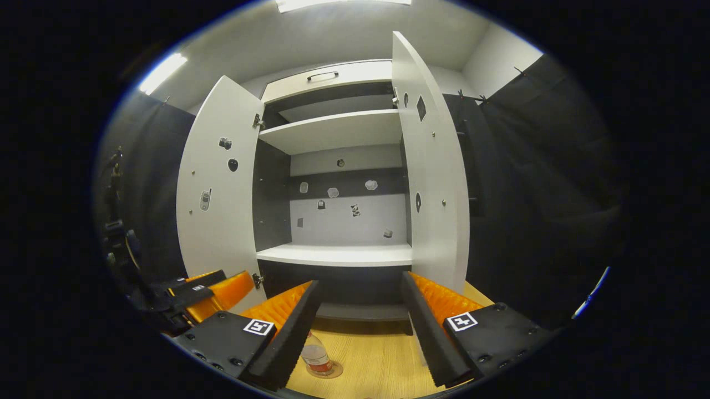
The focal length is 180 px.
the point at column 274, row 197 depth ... 630 millimetres
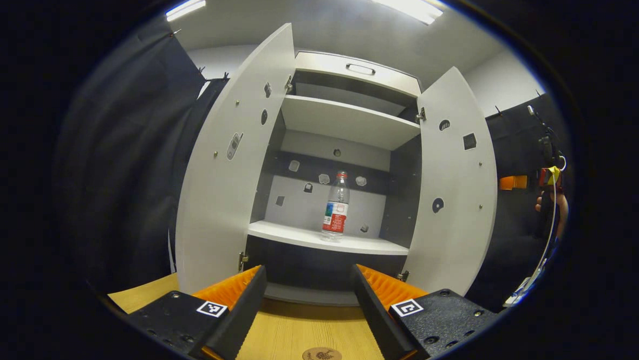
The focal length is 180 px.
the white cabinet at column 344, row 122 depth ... 581 millimetres
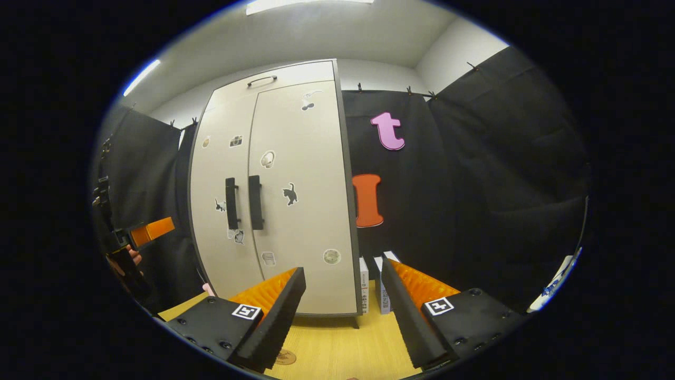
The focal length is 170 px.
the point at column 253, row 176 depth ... 353 millimetres
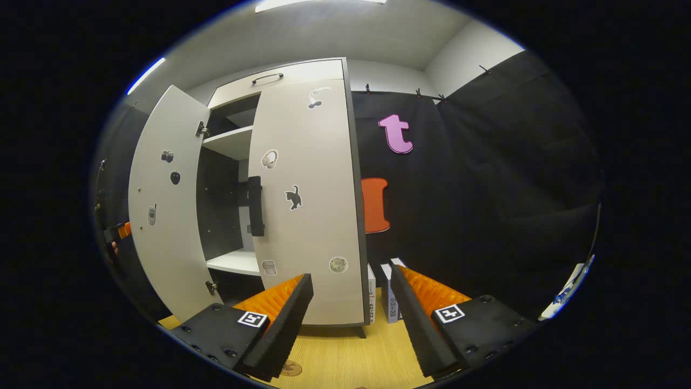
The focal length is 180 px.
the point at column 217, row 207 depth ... 523 millimetres
